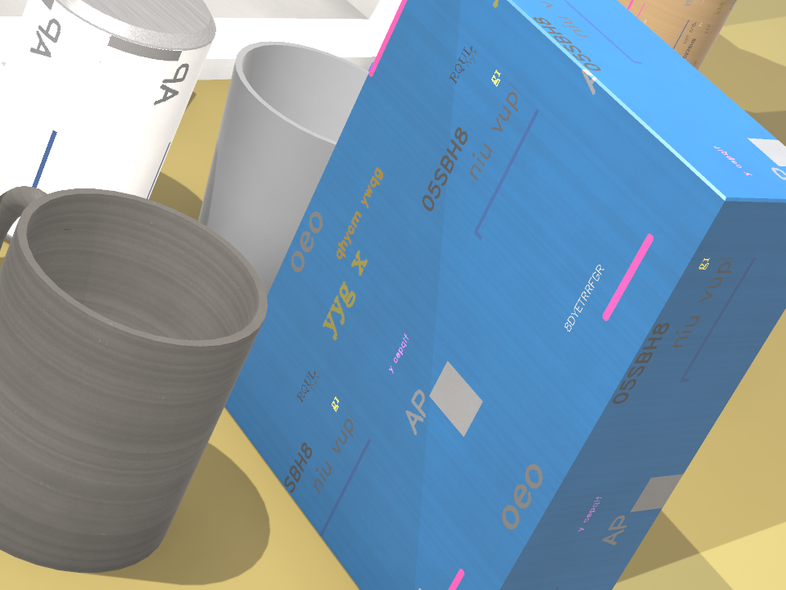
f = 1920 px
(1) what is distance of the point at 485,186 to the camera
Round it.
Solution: 25 in
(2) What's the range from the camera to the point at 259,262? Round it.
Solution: 32 in
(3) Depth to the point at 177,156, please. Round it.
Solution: 36 in
